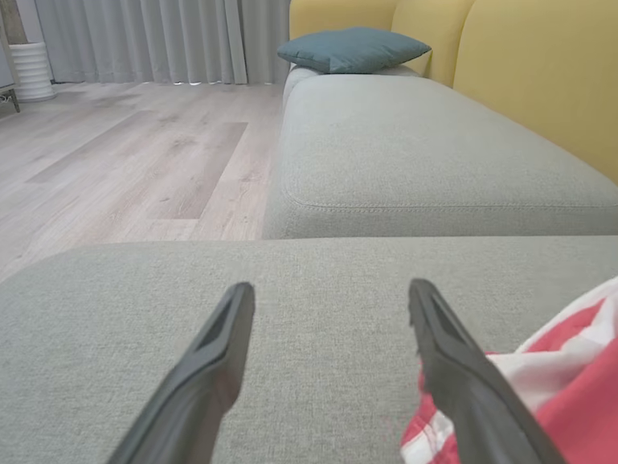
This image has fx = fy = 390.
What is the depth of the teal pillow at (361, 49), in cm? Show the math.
True size ≈ 63.8 cm
Endpoints: (277, 52), (430, 48)
Size in the image = √((430 − 277)² + (52 − 48)²) = 153 px
Distance from the camera = focal length × true size ÷ size in the image = 390 × 63.8 ÷ 153 = 162.6 cm
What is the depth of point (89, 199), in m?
1.320
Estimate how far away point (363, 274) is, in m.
0.321
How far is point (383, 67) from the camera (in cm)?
155.3
